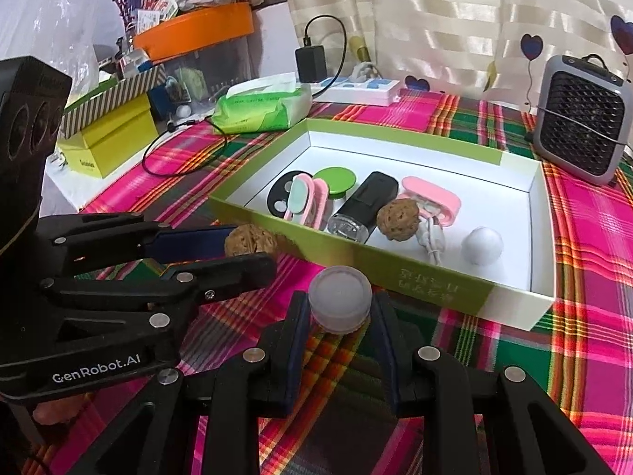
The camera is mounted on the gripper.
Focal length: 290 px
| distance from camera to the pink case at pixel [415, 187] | 8 inches. |
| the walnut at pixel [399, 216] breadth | 1 inch. |
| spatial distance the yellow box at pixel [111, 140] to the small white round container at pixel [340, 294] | 19 inches. |
